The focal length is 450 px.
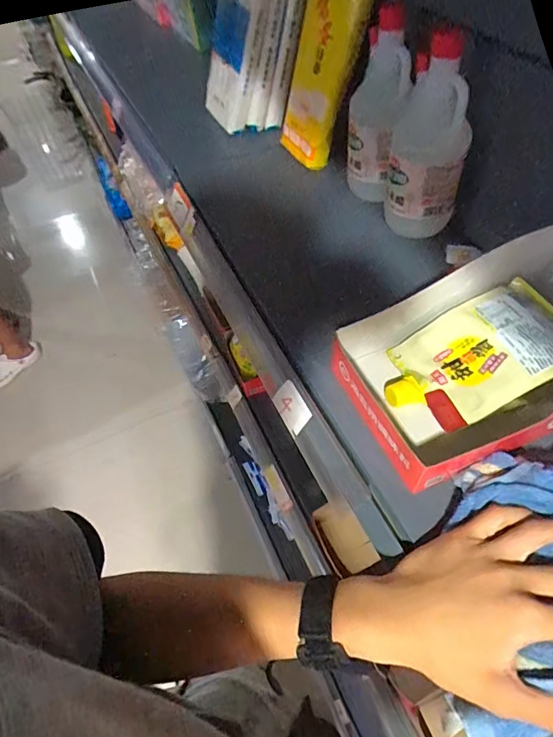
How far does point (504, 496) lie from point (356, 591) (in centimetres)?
13.3

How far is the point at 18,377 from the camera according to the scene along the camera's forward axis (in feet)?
6.815

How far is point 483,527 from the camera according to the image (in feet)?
1.107

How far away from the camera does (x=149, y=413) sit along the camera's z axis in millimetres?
1758

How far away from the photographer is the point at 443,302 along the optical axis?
46.0 centimetres

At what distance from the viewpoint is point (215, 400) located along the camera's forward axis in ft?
5.065

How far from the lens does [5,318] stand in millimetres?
2206

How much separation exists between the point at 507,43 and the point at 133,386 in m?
1.832

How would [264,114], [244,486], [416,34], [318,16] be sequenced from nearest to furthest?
[416,34] < [318,16] < [264,114] < [244,486]

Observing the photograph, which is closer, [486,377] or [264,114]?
[486,377]

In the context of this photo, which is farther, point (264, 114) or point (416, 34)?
point (264, 114)

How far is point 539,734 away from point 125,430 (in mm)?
1698

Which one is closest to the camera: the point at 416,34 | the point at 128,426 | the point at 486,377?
the point at 486,377

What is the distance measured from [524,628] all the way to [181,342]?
1498mm

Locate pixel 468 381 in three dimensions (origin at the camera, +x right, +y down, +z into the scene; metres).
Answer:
(0.185, 0.012, 0.435)

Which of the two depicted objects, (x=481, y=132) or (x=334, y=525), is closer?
(x=481, y=132)

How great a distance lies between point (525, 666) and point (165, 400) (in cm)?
152.1

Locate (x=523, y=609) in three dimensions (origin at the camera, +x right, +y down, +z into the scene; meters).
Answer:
(0.157, 0.154, 0.289)

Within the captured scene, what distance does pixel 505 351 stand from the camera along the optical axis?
16.76 inches

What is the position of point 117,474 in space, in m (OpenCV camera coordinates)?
(-0.641, 0.427, 1.835)

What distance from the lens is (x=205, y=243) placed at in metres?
1.016

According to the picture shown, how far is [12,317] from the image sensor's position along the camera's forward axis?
221.7 cm

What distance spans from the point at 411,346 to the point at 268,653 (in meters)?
0.302
